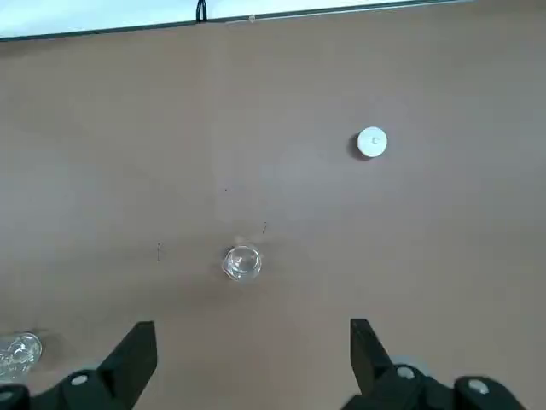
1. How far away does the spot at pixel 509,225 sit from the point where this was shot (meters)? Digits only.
0.609
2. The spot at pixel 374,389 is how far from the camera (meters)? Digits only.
0.096
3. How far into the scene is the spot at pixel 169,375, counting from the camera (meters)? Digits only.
0.606
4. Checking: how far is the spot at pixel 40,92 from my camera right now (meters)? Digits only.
0.591
